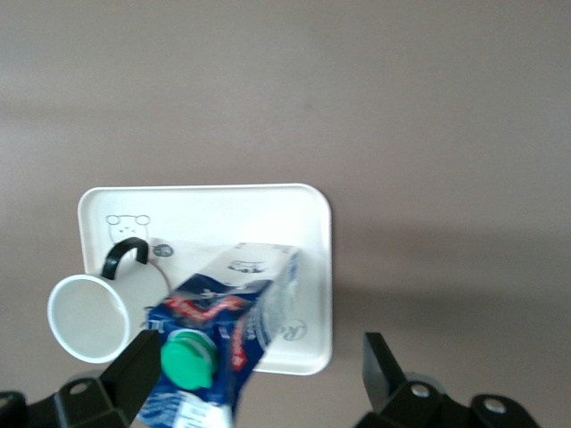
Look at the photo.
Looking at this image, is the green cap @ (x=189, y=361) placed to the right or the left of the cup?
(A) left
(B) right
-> (B) right
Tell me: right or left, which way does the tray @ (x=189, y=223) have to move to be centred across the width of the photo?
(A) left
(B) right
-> (B) right
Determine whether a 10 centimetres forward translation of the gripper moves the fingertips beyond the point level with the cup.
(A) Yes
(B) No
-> (B) No
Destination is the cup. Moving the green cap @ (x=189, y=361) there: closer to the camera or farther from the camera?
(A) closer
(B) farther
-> (B) farther
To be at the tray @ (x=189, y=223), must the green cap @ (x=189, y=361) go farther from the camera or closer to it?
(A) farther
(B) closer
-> (A) farther
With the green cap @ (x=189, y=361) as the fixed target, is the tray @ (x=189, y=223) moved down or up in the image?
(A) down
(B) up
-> (A) down
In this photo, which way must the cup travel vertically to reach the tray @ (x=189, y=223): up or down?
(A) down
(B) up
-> (B) up
